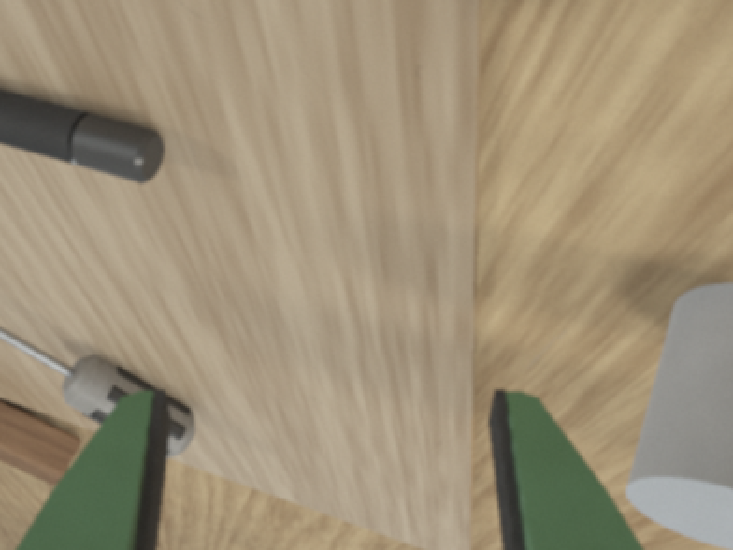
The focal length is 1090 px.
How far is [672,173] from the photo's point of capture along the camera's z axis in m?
0.154

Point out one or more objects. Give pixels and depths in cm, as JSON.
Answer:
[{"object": "screwdriver", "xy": [83, 380], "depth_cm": 32.0}]

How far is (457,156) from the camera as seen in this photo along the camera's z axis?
165 mm

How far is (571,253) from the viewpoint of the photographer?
183mm

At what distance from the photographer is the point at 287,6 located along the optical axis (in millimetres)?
148

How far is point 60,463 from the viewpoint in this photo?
0.442m

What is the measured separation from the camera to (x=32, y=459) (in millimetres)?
438

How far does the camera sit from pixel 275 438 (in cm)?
34.0

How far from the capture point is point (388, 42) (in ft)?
0.482
